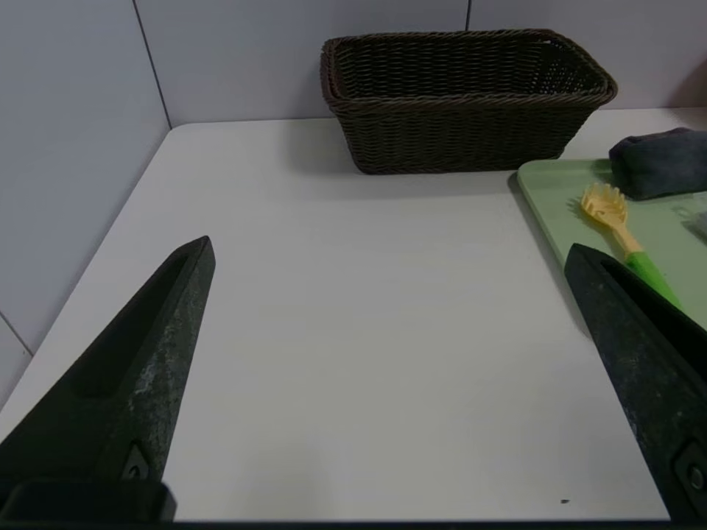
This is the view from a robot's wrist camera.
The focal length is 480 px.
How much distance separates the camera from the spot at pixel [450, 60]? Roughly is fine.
around 60 cm
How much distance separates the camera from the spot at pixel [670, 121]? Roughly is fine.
around 62 cm
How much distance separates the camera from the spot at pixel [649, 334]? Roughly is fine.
around 9 cm
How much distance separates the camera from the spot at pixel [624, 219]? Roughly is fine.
around 44 cm
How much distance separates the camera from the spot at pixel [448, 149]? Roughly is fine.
around 51 cm
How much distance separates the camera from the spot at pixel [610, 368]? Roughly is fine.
around 10 cm
